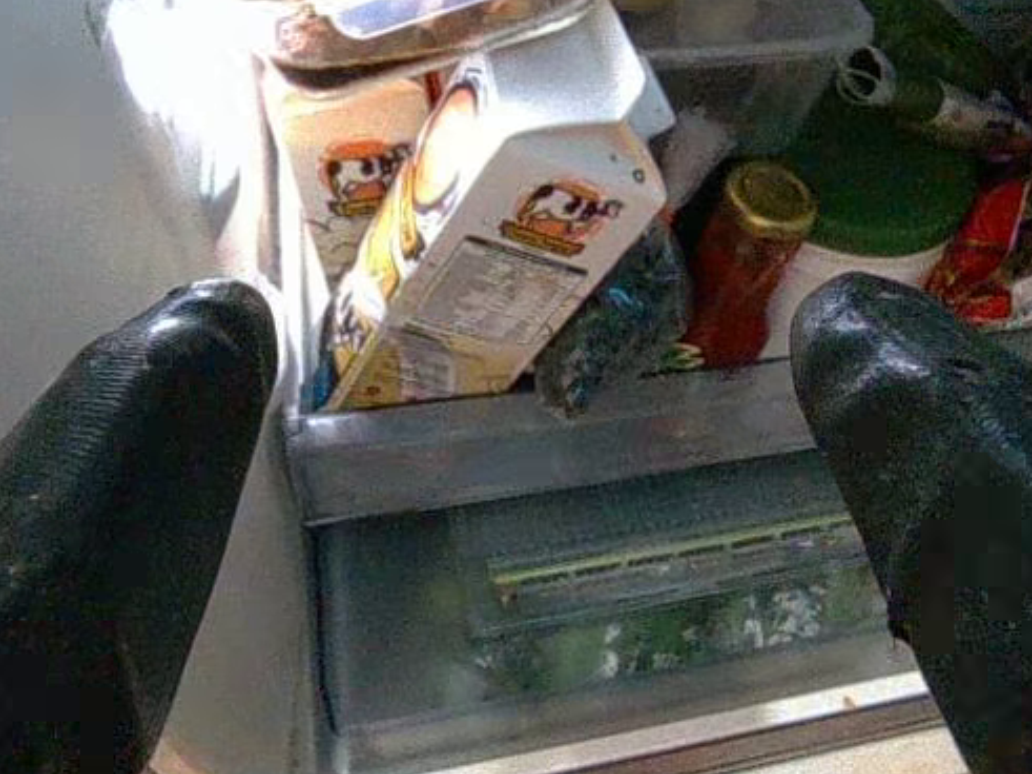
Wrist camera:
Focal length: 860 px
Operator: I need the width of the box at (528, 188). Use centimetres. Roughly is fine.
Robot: 9 centimetres
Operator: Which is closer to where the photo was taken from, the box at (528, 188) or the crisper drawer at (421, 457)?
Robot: The box
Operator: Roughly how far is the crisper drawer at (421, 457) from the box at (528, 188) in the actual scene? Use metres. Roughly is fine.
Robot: 0.16 metres
